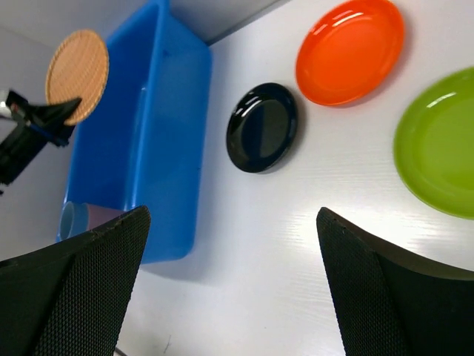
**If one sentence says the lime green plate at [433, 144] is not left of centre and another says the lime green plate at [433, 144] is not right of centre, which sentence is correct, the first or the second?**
the first

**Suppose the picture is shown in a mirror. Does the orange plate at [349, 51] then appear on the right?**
no

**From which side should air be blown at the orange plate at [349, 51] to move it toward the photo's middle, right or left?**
right

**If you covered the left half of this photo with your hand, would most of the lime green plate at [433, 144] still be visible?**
yes

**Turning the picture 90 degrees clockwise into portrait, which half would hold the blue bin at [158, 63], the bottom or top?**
top

